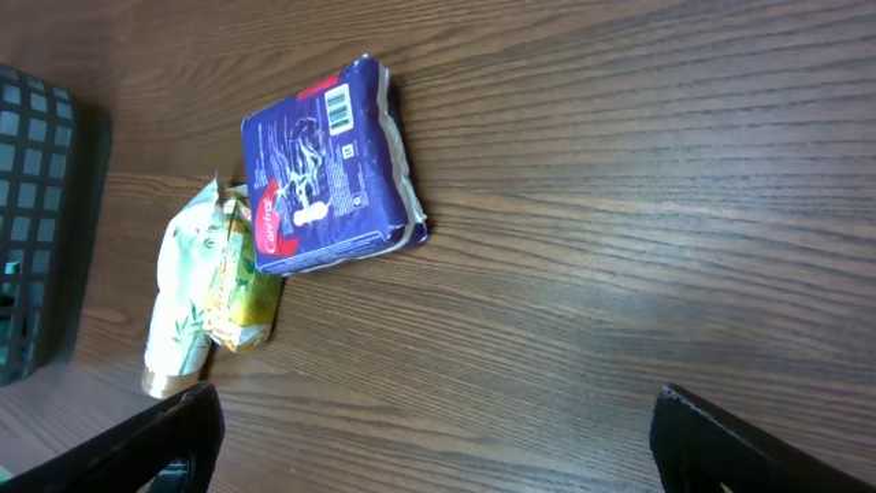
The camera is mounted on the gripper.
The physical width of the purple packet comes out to 12.2 cm.
